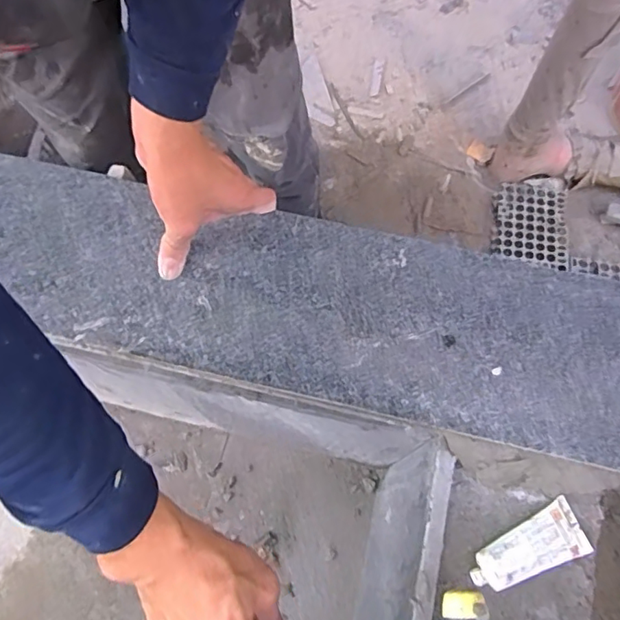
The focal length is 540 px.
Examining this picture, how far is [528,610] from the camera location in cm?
43.3

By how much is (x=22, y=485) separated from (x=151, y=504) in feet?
0.243

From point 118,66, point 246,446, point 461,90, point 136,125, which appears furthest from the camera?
point 461,90

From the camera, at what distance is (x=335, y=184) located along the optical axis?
1.293 m

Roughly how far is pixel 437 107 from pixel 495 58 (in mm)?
250

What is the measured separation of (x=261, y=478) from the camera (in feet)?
2.746

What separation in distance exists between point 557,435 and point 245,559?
0.270m

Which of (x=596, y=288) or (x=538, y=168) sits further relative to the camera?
(x=538, y=168)

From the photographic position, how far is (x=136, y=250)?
521mm

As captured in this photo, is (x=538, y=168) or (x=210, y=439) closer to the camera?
(x=210, y=439)

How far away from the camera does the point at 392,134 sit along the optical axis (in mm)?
1338

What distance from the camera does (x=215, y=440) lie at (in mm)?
860

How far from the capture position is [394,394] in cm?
46.2

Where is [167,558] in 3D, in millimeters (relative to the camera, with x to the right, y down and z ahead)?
(-89, 155, 344)

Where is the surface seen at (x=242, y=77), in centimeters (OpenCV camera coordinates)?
(-7.3, -25.3, 58.5)

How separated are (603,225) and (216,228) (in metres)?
1.037

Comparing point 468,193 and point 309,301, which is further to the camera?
point 468,193

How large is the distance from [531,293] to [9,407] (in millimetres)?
427

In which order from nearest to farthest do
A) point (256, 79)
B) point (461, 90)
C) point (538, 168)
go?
1. point (256, 79)
2. point (538, 168)
3. point (461, 90)

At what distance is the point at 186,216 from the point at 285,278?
107 millimetres

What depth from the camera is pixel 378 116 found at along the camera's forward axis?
4.452 ft

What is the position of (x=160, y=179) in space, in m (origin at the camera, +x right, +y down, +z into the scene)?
(-0.121, -0.105, 0.436)

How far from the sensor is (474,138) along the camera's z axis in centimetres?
132.0
